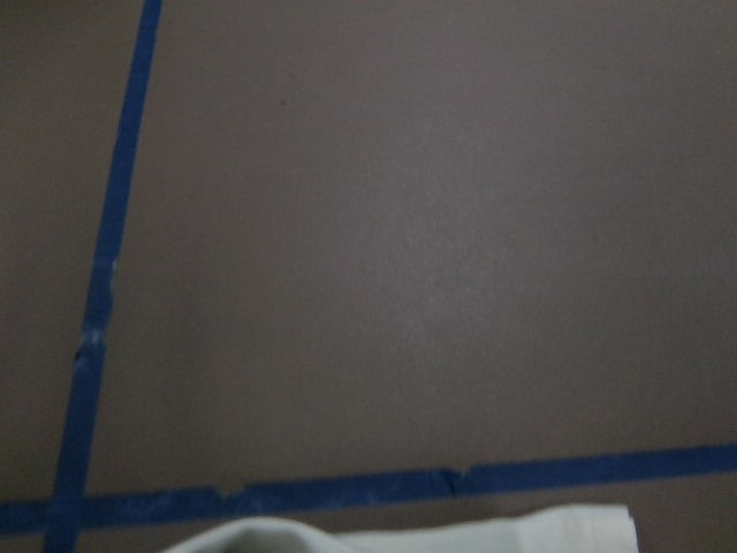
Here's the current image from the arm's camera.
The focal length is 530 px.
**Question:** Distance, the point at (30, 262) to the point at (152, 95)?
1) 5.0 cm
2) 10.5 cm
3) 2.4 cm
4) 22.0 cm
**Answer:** 2)

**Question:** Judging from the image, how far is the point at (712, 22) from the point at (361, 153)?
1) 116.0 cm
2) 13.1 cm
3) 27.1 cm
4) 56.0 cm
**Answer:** 3)

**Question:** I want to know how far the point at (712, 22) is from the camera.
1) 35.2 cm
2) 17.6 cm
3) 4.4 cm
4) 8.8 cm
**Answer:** 1)

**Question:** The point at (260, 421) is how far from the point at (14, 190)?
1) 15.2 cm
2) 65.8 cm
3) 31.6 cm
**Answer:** 1)

